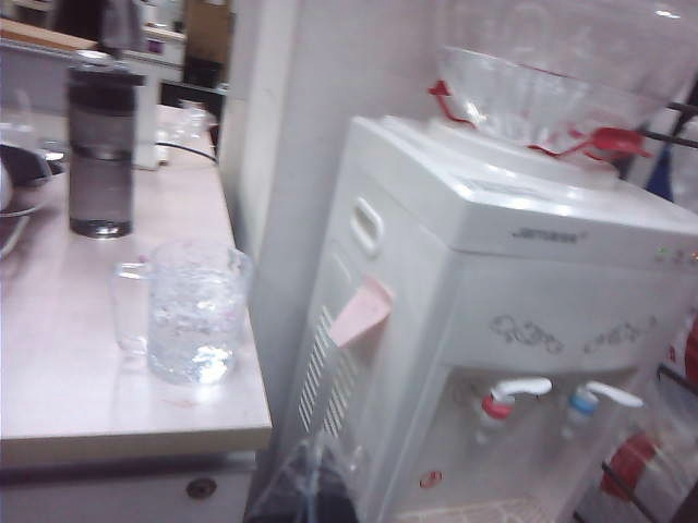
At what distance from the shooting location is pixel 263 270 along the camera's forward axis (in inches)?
26.27

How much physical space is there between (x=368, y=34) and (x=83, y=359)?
1.438ft

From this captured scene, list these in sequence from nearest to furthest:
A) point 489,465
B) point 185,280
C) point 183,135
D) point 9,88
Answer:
point 185,280 → point 489,465 → point 9,88 → point 183,135

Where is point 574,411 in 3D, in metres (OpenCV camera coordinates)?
(0.212, 0.146, 0.489)

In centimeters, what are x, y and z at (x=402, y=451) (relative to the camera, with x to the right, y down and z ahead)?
(4.0, 17.0, 44.6)

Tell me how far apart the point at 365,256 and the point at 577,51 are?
0.255 m

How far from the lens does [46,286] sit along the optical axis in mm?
478

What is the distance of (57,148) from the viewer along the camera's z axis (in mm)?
781

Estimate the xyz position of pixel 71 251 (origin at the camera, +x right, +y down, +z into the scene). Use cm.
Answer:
(-31.6, -1.3, 54.9)

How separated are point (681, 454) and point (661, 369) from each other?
0.154m

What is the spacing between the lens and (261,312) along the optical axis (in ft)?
2.276

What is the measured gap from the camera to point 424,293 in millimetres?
394

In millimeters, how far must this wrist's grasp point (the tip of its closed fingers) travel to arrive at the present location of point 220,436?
311

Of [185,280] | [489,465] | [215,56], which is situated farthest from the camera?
[215,56]

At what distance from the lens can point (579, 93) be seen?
40.0 centimetres

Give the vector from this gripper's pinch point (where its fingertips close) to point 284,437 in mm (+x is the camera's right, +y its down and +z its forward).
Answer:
(-107, 236, 683)

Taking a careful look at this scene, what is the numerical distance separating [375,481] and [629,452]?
0.552 metres

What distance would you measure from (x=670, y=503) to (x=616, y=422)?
0.975 feet

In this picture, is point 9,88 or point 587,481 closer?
point 587,481

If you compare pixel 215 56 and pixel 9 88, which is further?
pixel 215 56

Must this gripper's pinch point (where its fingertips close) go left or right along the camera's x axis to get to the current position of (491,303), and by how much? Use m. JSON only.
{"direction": "right", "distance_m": 0.116}

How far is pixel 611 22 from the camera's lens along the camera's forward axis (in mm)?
363

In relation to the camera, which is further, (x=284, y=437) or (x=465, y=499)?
(x=284, y=437)

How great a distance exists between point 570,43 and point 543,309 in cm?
21.0

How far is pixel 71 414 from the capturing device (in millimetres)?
351

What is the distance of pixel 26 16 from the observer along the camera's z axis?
111.30 inches

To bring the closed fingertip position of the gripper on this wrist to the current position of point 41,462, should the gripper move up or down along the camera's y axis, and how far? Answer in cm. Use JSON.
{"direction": "down", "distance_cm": 9.9}
